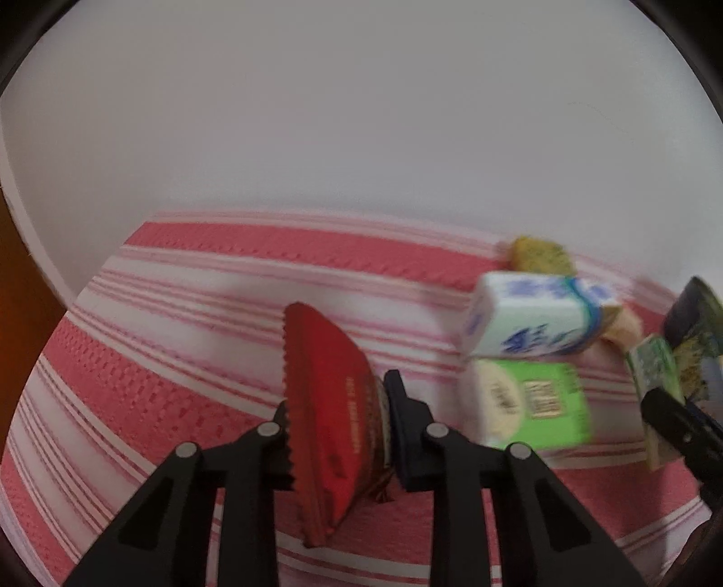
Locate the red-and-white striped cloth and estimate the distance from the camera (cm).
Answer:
(158, 352), 14.1 cm

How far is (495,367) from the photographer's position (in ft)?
0.369

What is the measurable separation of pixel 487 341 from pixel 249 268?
0.531ft

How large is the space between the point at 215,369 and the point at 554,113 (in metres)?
0.311

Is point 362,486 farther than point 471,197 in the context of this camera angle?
No

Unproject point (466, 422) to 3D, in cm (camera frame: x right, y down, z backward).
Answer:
(5.1, 5.4, -11.4)

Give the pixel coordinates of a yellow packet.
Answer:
(540, 255)

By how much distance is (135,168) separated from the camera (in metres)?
0.257

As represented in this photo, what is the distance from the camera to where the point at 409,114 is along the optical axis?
7.23 inches

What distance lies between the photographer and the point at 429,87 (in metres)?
0.163

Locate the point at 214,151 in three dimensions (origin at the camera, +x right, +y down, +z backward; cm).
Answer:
(-14.9, -16.6, -23.4)

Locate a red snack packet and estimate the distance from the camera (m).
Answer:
[326, 407], 0.065 m

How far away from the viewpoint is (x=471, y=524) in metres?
0.044

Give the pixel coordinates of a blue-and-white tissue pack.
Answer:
(538, 316)

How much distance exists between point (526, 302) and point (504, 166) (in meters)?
0.160

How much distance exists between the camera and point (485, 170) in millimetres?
202

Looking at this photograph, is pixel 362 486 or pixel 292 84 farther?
pixel 292 84

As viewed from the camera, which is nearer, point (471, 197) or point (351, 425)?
point (351, 425)

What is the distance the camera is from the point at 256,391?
0.421 feet

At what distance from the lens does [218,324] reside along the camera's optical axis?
0.513 feet

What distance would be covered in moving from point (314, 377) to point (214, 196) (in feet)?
0.980
